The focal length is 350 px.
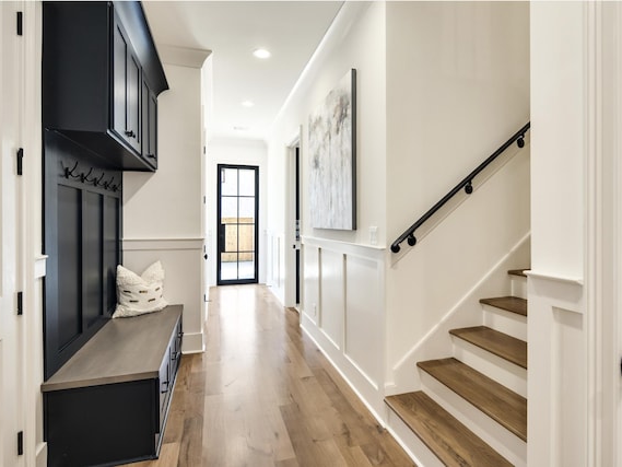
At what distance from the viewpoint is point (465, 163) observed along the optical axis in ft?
7.35

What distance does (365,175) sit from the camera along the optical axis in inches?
94.5

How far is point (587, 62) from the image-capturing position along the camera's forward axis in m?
0.95

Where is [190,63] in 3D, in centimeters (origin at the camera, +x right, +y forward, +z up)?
(-109, 321, 153)

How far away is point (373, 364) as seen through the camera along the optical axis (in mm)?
2291

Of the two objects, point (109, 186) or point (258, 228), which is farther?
point (258, 228)

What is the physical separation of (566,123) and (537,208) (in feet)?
0.89

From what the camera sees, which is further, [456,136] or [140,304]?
[140,304]

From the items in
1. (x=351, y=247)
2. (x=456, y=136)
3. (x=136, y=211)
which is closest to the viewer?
(x=456, y=136)

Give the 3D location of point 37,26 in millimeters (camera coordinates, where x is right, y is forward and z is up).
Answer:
(-1289, 1687, 974)

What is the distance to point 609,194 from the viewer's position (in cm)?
91

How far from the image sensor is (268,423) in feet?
7.08

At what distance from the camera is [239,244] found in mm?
6828

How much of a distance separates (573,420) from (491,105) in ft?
6.23

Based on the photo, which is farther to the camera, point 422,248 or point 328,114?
point 328,114

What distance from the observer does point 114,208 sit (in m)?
2.96

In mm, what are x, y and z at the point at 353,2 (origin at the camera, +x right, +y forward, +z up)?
(288, 2387, 1558)

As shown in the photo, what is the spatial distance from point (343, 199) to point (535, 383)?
5.83 feet

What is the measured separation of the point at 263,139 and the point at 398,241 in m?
5.09

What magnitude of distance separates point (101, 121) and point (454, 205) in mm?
2051

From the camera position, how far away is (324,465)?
70.1 inches

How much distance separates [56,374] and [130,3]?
2.09m

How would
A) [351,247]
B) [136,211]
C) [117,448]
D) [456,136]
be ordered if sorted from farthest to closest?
[136,211]
[351,247]
[456,136]
[117,448]
